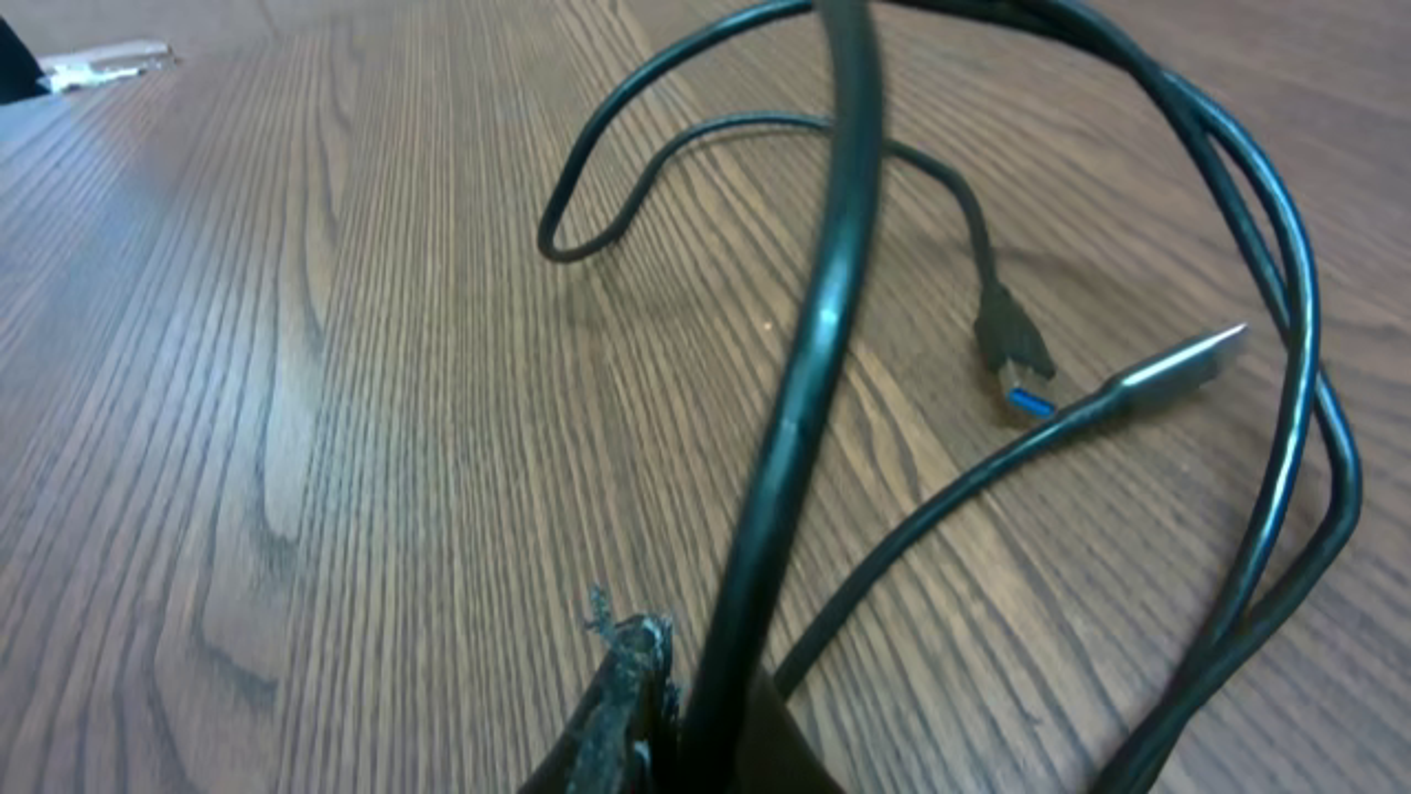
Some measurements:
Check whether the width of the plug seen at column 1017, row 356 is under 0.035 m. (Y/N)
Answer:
Y
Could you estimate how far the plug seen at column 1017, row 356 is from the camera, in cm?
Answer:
Somewhere near 18.5 cm.
